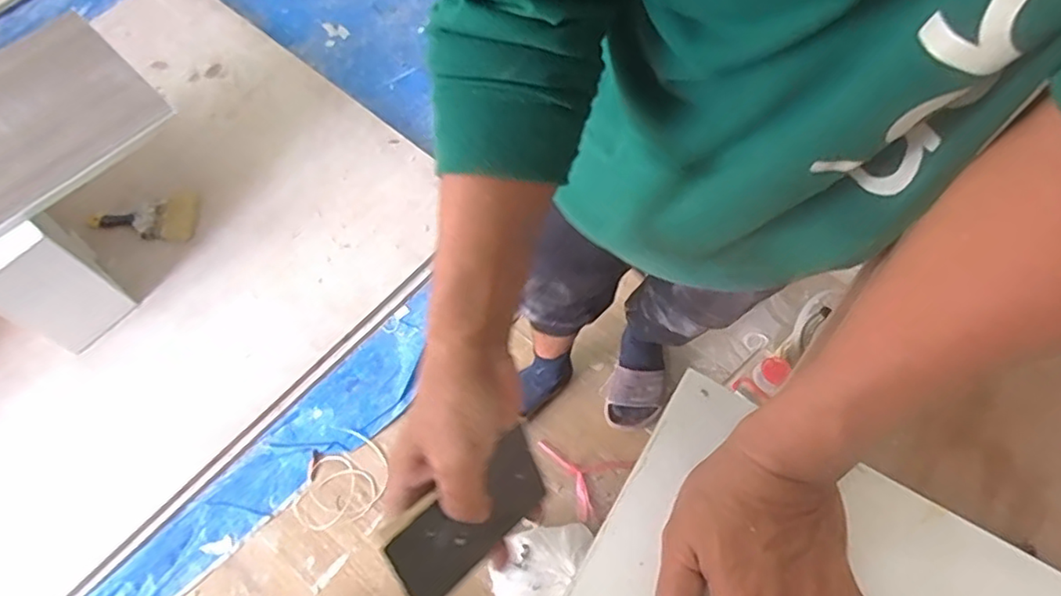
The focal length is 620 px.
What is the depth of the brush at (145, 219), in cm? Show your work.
Edges: (90, 218), (198, 217)
True size parallel to the image plane ≈ 23.7 cm
Size in the image = √((198 - 90)² + (218 - 217)²) = 108 px
Depth = focal length × true size / size in the image = 620 × 23.7 / 108 = 136.1 cm
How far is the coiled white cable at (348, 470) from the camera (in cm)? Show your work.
Edges: (371, 439), (311, 530)
True size parallel to the image plane ≈ 20.2 cm
Size in the image = √((371 - 311)² + (530 - 439)²) = 109 px
Depth = focal length × true size / size in the image = 620 × 20.2 / 109 = 114.9 cm
